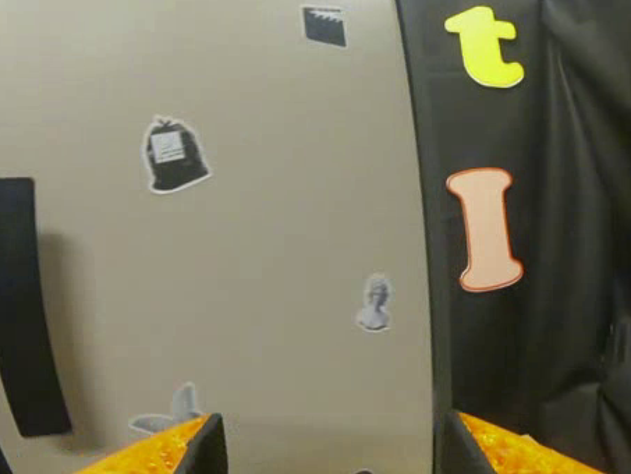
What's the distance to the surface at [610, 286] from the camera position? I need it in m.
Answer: Around 0.859 meters
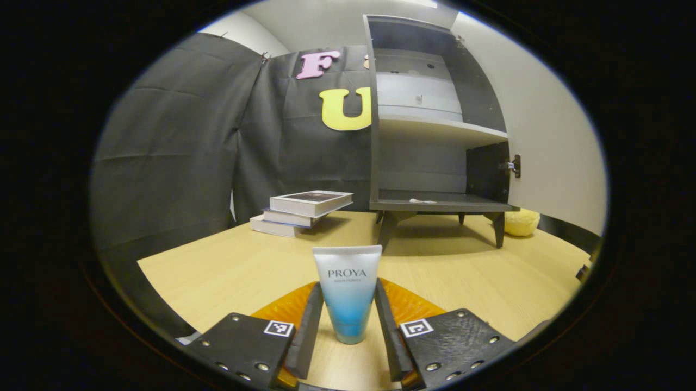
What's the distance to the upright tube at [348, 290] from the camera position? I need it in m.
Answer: Around 0.110 meters
